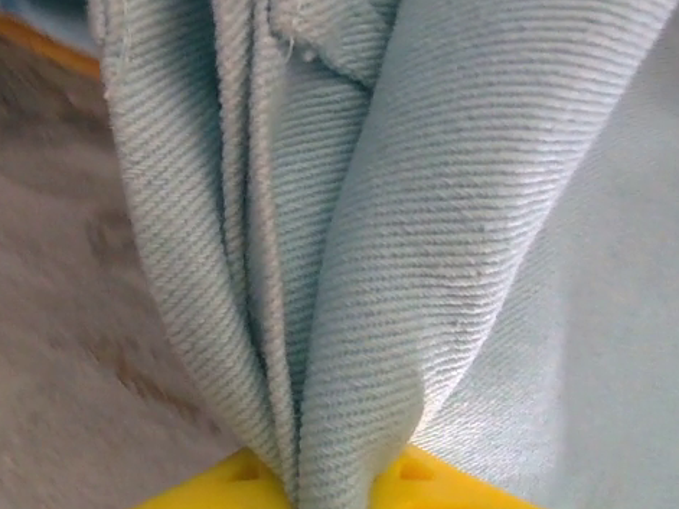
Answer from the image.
### Where along the depth axis is the surface at (387,45), counting from the camera (centimeters)? A rough figure will do. Don't use digits.
eight centimetres

### Range to the surface at (30,156) (centimeters)? A rough figure will do. Don't use digits.
twenty-seven centimetres

### Which one is deeper in the image, the surface at (188,459) or the surface at (591,67)?
the surface at (188,459)

### closer one? the surface at (71,248) / the surface at (418,19)
the surface at (418,19)

### depth of the surface at (59,218)
In centimeters, please. A rough figure will do. Don't use digits.
twenty-seven centimetres

